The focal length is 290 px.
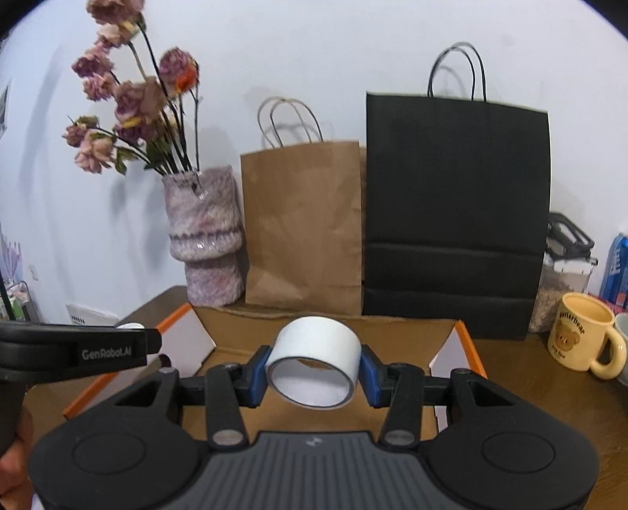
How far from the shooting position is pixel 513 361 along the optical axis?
0.309 metres

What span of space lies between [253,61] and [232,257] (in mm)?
370

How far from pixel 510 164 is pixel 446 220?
0.383 feet

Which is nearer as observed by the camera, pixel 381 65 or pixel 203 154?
pixel 381 65

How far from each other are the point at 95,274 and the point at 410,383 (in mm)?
995

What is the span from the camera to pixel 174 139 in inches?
15.82

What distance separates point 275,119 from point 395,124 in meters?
0.230

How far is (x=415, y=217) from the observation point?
1.132ft

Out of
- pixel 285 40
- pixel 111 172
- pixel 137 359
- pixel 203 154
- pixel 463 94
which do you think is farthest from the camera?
pixel 111 172

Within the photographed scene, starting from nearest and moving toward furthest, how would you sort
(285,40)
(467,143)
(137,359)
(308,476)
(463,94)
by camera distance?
(308,476) → (137,359) → (467,143) → (463,94) → (285,40)

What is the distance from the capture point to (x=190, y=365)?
1.049ft

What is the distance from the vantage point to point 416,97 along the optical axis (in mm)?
293

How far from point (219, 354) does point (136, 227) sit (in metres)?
0.477

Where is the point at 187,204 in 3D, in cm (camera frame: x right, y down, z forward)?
(-19.8, -12.2, 41.0)

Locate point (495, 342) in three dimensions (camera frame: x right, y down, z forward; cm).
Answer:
(25.8, 8.4, 35.5)

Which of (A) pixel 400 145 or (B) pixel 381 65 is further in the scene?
(B) pixel 381 65

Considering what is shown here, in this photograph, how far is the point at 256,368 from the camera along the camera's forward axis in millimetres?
114

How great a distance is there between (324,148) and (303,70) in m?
0.167

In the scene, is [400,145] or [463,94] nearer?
[400,145]

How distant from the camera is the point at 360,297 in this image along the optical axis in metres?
0.437

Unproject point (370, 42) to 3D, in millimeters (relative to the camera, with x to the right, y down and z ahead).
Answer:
(90, -395, 349)

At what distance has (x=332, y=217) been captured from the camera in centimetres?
41.7

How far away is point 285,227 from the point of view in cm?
44.6
